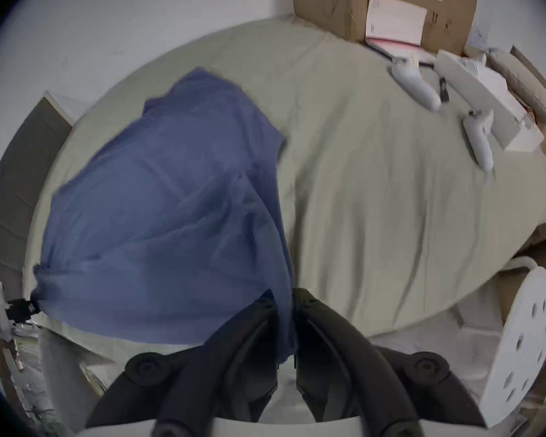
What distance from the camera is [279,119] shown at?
0.752 ft

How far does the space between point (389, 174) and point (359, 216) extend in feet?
0.210

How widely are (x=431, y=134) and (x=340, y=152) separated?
150 mm

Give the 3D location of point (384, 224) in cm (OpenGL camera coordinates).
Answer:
(10.2, -0.6, -15.5)

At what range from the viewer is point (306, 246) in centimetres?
16.0

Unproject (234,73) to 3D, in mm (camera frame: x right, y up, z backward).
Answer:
(-84, 295, -312)

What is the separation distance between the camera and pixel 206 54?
0.420 meters

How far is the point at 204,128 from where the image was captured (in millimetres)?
230

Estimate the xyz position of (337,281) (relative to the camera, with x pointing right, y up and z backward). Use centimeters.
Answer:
(5.2, -5.2, -14.4)

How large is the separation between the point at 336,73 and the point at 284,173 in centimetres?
24.5

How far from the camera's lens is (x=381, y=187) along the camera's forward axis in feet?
0.556

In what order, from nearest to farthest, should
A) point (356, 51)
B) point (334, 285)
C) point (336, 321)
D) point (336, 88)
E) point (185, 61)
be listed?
point (336, 321)
point (334, 285)
point (336, 88)
point (356, 51)
point (185, 61)

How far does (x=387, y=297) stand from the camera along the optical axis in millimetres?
132

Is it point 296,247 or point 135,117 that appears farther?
point 135,117

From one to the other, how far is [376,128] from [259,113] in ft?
0.517

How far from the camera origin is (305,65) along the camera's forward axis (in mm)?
286

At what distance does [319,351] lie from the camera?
0.063 m

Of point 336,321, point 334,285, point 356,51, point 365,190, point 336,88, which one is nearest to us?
point 336,321

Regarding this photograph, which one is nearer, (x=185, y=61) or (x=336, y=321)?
(x=336, y=321)

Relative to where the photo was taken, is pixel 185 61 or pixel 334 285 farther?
pixel 185 61

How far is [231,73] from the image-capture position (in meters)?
0.315

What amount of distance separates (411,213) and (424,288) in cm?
7.3

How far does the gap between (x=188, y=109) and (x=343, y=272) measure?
301 mm
